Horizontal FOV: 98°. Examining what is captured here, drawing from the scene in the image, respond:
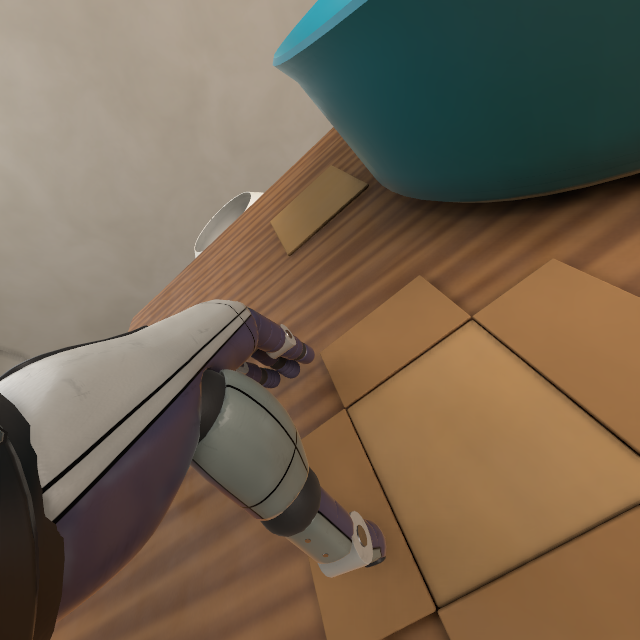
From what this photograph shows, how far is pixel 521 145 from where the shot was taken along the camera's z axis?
14.8cm

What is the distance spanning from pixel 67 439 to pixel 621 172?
9.79 inches

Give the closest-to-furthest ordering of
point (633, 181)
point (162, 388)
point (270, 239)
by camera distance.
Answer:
point (162, 388) < point (633, 181) < point (270, 239)

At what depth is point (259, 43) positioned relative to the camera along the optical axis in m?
1.368

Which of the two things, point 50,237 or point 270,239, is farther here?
point 50,237

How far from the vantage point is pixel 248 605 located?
161mm

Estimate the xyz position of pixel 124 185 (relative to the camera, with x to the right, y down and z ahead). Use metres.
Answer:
(-1.084, -0.746, 1.534)

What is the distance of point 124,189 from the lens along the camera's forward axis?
154.5 cm

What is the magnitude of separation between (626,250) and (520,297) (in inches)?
2.12

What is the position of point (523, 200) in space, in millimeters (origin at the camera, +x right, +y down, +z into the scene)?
(146, -86, 199)

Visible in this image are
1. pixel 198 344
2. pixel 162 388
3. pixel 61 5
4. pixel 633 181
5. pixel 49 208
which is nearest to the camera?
pixel 162 388

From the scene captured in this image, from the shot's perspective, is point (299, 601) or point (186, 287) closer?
point (299, 601)

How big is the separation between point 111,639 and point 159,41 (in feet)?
6.332

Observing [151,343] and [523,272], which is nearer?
[151,343]

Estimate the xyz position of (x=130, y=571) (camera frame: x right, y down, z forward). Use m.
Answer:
(-0.156, 0.207, 0.227)

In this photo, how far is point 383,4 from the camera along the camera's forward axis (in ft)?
0.367

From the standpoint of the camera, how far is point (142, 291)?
191.1cm

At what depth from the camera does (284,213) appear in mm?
430

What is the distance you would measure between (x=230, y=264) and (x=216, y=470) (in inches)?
16.76

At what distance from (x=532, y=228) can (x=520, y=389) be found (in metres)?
0.113

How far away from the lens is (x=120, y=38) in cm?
122.2

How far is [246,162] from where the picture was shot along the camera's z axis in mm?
1650

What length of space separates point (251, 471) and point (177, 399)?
0.101 ft
